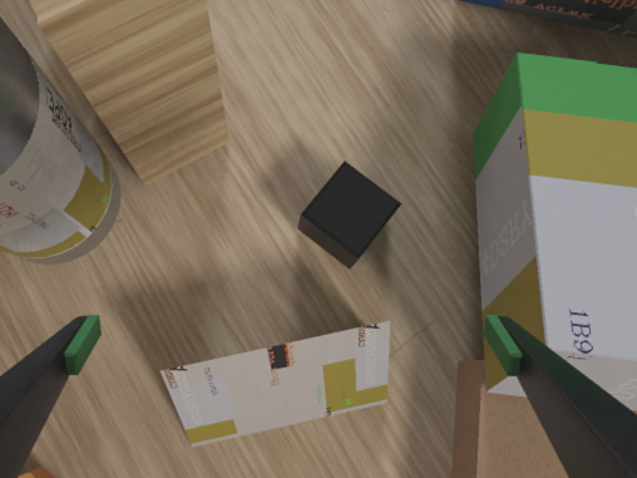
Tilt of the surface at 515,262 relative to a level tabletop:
90 degrees
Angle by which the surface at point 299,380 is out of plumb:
34 degrees
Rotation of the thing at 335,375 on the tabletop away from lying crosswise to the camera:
13 degrees
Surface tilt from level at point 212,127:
90 degrees
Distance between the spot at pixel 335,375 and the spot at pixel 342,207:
6.0 cm
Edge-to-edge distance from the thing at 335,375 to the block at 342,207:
2.4 cm
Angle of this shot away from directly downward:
13 degrees
